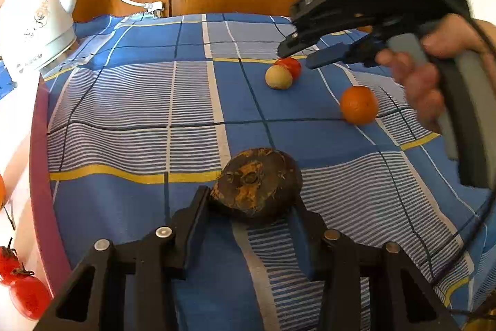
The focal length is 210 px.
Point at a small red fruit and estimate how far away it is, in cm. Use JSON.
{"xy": [292, 64], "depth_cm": 21.8}
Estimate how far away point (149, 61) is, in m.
0.219
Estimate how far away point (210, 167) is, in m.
0.137
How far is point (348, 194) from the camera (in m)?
0.131
